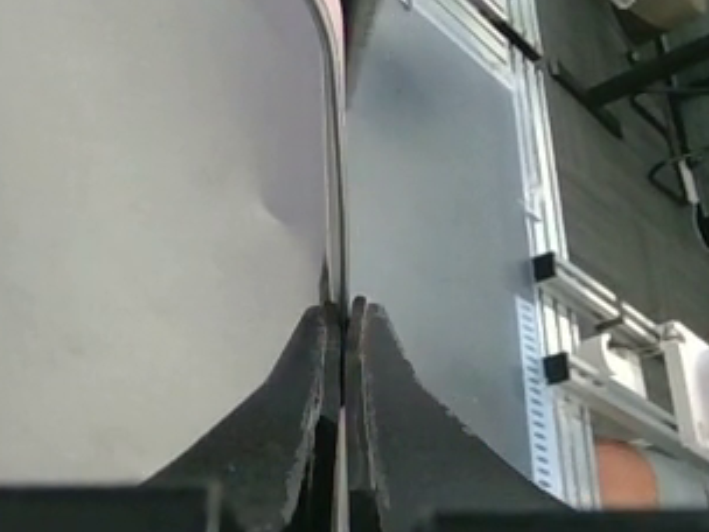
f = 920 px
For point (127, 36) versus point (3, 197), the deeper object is point (3, 197).
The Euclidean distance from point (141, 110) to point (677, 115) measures 456.0 cm.
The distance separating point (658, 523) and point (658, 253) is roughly 403.8 cm.
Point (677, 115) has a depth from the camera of 434.8 cm.
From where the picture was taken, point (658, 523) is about 3.4 cm away.
